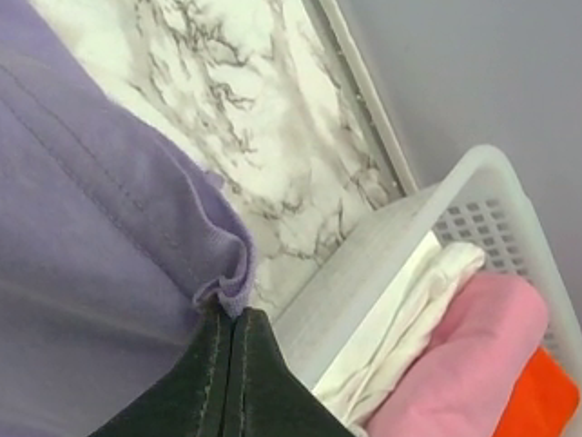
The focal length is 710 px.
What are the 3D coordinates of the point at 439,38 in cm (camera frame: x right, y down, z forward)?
(10.3, -12.5, 50.3)

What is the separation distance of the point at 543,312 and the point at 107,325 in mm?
363

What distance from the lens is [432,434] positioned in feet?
1.384

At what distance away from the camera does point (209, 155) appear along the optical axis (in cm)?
43.9

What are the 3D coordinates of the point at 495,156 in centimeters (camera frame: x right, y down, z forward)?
(13.3, -4.0, 47.0)

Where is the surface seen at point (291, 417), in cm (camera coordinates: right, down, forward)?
(0.0, 2.5, 8.9)

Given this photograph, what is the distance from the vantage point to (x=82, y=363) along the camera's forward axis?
208 millimetres

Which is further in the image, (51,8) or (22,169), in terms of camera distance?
(51,8)

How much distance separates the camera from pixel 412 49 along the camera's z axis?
1.711ft

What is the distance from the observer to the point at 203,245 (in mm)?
168

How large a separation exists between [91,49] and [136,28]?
3.3 centimetres

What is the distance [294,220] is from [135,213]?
316 millimetres

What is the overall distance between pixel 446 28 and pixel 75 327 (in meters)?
0.378

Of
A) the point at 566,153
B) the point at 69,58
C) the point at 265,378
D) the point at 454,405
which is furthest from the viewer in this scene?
the point at 566,153

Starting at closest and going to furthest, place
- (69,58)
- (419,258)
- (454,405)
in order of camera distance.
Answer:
1. (69,58)
2. (454,405)
3. (419,258)

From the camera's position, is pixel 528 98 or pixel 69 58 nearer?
pixel 69 58

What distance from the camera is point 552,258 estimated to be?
51.6 cm

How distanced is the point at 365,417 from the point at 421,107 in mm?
243

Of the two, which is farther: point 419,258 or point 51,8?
point 419,258

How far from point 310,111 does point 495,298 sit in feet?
0.585

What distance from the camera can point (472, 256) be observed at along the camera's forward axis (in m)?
0.473

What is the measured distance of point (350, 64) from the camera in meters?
0.537

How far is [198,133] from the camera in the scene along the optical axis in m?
0.434
